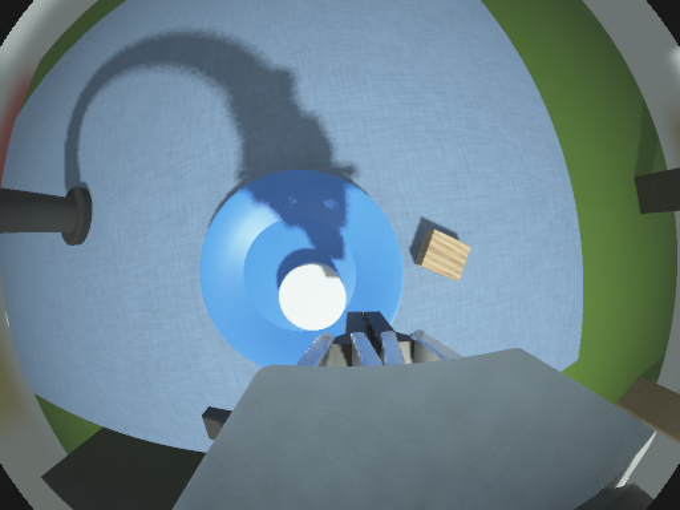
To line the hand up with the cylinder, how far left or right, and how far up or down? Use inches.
1.5 inches to the left and 0.3 inches up
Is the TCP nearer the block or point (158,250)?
the block
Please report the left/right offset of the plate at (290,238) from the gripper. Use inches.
2.4 inches to the left
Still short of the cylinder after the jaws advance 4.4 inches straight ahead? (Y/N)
N
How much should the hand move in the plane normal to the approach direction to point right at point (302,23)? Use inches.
2.5 inches to the left and 13.5 inches up
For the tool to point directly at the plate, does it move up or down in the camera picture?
up
